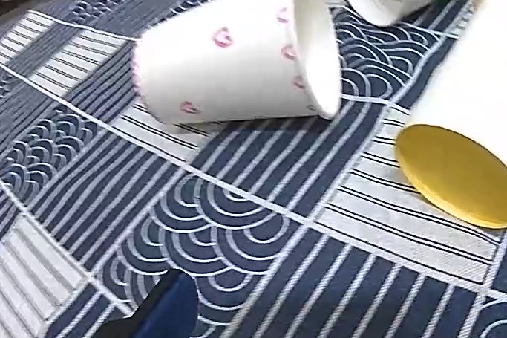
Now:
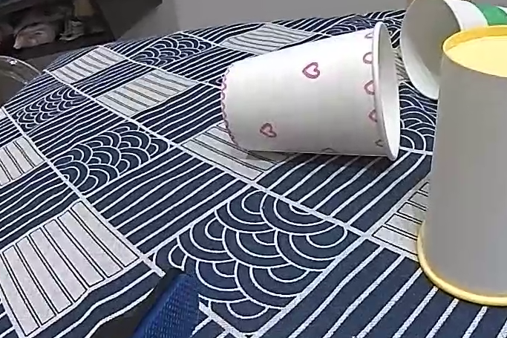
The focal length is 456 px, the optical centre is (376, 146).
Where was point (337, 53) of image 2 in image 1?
[249, 11]
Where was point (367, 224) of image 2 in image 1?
[308, 207]
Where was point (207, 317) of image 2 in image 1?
out of view
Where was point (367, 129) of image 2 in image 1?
[295, 95]
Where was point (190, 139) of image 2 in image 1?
[121, 116]
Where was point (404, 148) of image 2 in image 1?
[346, 97]
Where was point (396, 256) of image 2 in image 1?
[343, 246]
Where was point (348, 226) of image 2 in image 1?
[288, 213]
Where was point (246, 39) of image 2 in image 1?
out of view
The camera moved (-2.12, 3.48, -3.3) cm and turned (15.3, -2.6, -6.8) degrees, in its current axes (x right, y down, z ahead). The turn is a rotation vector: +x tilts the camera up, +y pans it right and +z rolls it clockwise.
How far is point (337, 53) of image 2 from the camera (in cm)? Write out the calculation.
Same point in image 1: (249, 11)
Lens distortion: too large to triangulate
Depth by eye: about 22.5 cm
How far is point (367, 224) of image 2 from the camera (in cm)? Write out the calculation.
Same point in image 1: (308, 207)
Lens distortion: small
Without the rotation = (308, 207) rotated by (-15.3, 2.6, 6.8) degrees = (310, 330)
Shift in y = 330 - 224 = 106 px
Pixels from centre = 330 - 146 = 184 px
Depth = (focal length * move down - pixels from centre * move ahead) / shift = (456 * 3.48 - 184 * (-3.3)) / 106 = (1586.88 - (-607.2)) / 106 = 2194.08 / 106 = 20.7 cm
